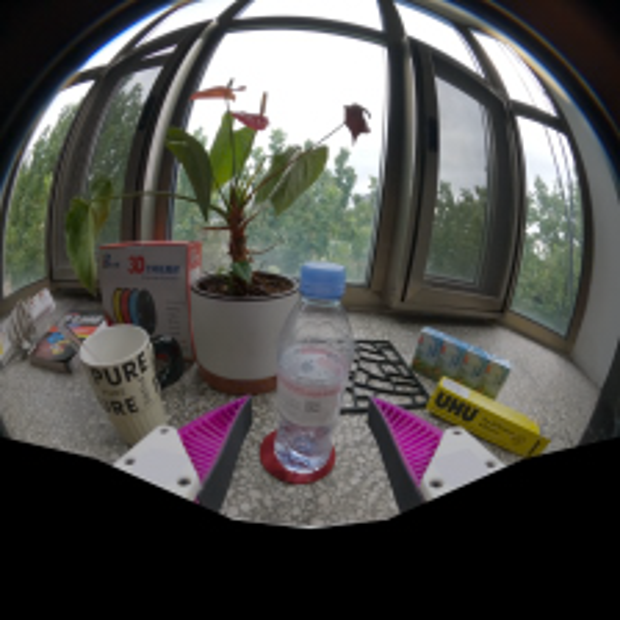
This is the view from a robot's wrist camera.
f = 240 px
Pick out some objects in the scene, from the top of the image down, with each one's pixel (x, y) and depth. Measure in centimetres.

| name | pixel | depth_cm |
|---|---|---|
| white cardboard box | [145, 283] | 33.3 |
| potted plant | [239, 311] | 28.6 |
| white flower pot | [236, 339] | 30.1 |
| clear plastic water bottle | [316, 350] | 16.0 |
| blue tissue pack | [438, 355] | 41.1 |
| black lattice trivet | [380, 369] | 44.8 |
| red round coaster | [267, 449] | 24.8 |

